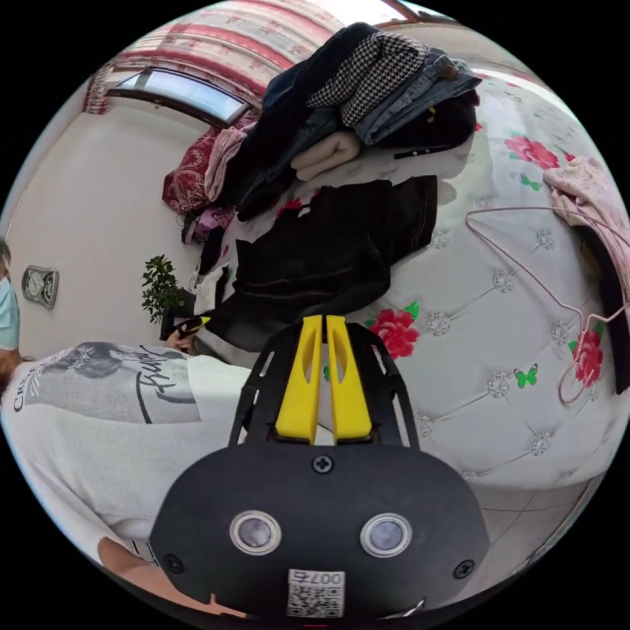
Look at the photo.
Operator: For point x=352, y=408 and point x=185, y=239, whose distance to the camera is larger?
Robot: point x=185, y=239
Operator: In this picture, how far from the camera is point x=212, y=302 in inches? A rough figure will do. Number only.
Robot: 34
Operator: Range to point x=423, y=363 in inches? A rough figure will do. Number only.
Robot: 10
Operator: Report the depth value at point x=453, y=279. Report lengths in inches. A rough figure will do. Number only.
Robot: 10
Operator: Estimate how far from the lens point x=448, y=296 is. Report lengths in inches. A rough figure will do. Number only.
Robot: 10
Operator: So how far is point x=212, y=302 from point x=352, y=408 in inches? A rough figure will do. Number only.
Robot: 38
